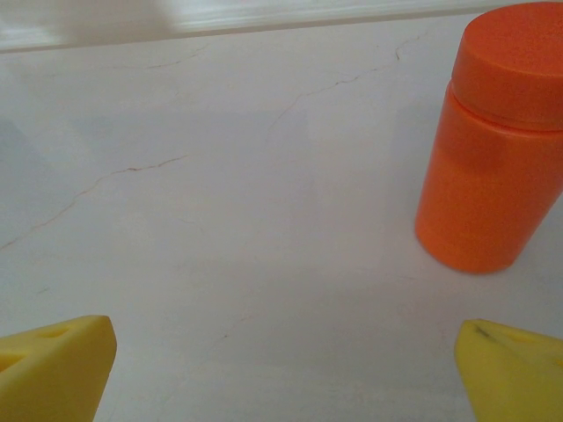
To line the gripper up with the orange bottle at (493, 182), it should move three inches to the right and one inch up.
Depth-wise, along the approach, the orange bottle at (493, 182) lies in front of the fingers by two inches.
